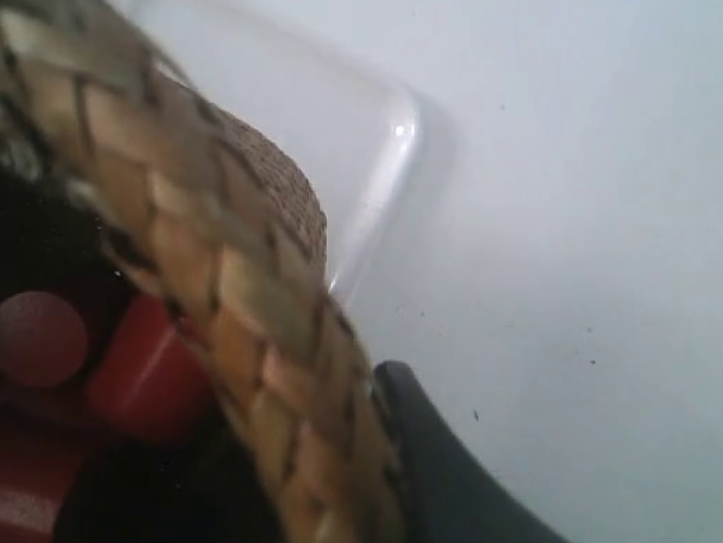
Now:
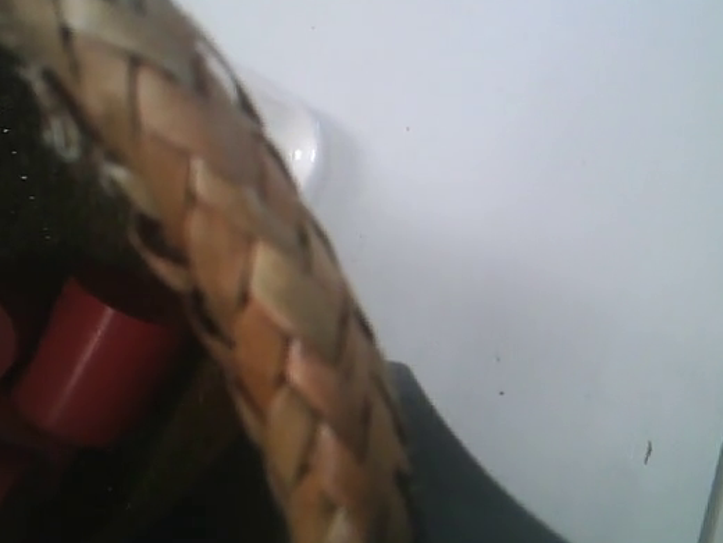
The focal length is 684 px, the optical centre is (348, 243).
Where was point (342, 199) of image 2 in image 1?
[439, 175]
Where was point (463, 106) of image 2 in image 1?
[557, 86]
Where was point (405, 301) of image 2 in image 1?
[498, 272]
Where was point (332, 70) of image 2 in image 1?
[431, 53]
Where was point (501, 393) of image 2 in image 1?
[592, 363]
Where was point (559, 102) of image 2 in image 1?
[653, 82]
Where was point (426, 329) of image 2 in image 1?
[519, 299]
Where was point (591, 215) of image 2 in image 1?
[686, 192]
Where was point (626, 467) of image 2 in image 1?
[720, 441]
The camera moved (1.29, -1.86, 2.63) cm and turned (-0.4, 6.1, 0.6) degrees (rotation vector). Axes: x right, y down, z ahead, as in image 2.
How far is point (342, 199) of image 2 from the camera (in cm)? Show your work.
Match in image 1: (439, 175)
Lens distortion: small
Without the rotation = (439, 175) rotated by (0.4, -6.1, -0.6) degrees = (365, 170)
Shift in y = 170 − 199 = -29 px
Pixels from centre = 170 − 243 = -73 px
Depth = (focal length × move down − pixels from centre × move ahead) ÷ shift = (684 × (-1.86) − (-73) × 2.63) ÷ (-29) = (-1272.24 − (-191.99)) ÷ (-29) = -1080.25 ÷ (-29) = 37.2 cm
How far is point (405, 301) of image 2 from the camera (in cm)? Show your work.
Match in image 1: (498, 272)
Lens distortion: small
Without the rotation = (498, 272) rotated by (0.4, -6.1, -0.6) degrees = (423, 266)
Shift in y = 266 − 301 = -35 px
Pixels from centre = 266 − 243 = 23 px
Depth = (focal length × move down − pixels from centre × move ahead) ÷ shift = (684 × (-1.86) − 23 × 2.63) ÷ (-35) = (-1272.24 − 60.49) ÷ (-35) = -1332.73 ÷ (-35) = 38.1 cm
